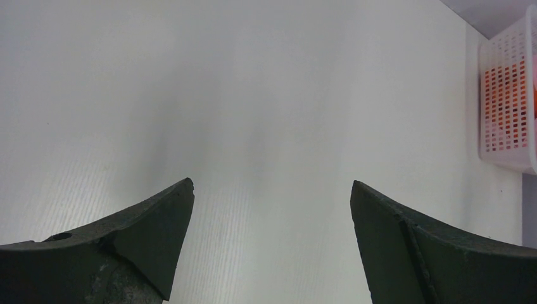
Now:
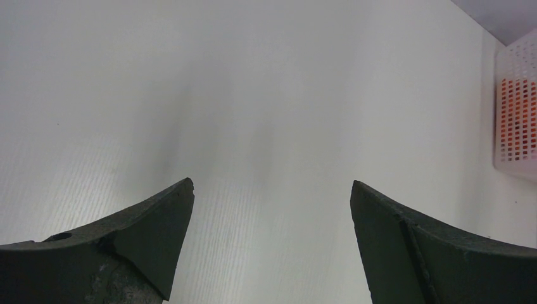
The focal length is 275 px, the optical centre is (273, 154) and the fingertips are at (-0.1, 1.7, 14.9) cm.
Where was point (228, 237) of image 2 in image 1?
[221, 231]
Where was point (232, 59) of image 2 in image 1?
[222, 59]
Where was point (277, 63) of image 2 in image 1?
[268, 62]
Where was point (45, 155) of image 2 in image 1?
[36, 154]
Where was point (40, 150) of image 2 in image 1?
[31, 149]
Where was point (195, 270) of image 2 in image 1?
[189, 263]
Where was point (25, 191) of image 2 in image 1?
[17, 190]
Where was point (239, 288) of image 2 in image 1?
[233, 280]
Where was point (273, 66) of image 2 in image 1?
[263, 65]
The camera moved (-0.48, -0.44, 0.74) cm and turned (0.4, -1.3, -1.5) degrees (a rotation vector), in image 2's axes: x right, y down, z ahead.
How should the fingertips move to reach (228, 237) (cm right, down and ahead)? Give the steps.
In image 1: (221, 231)
Lens distortion: small
With the camera's turn undone = (221, 231) rotated by (-0.4, 1.3, 1.5) degrees = (225, 231)
Disparity in y = 231 − 237 = -6 px, too small to triangulate
Depth ≈ 30.8 cm
Right of the camera = (x − centre x) × depth / focal length = (228 − 273) × 30.8 / 275 = -5.0 cm
Down from the camera = (y − centre y) × depth / focal length = (237 − 154) × 30.8 / 275 = 9.3 cm
Offset = (right, down, depth) − fingertips = (-5.0, 9.3, 30.8) − (-0.1, 1.7, 14.9) = (-4.9, 7.6, 15.9) cm
Between the fingers? no
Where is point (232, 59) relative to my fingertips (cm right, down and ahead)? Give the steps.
In image 1: (222, 59)
Lens distortion: small
With the camera's turn undone = (222, 59) rotated by (-0.4, 1.3, 1.5) degrees = (231, 60)
Disparity in x = 231 − 232 = -1 px, too small to triangulate
Depth ≈ 32.8 cm
Right of the camera = (x − centre x) × depth / focal length = (232 − 273) × 32.8 / 275 = -4.9 cm
Down from the camera = (y − centre y) × depth / focal length = (59 − 154) × 32.8 / 275 = -11.3 cm
Offset = (right, down, depth) − fingertips = (-4.9, -11.3, 32.8) − (-0.1, 1.7, 14.9) = (-4.8, -13.0, 17.9) cm
Between the fingers? no
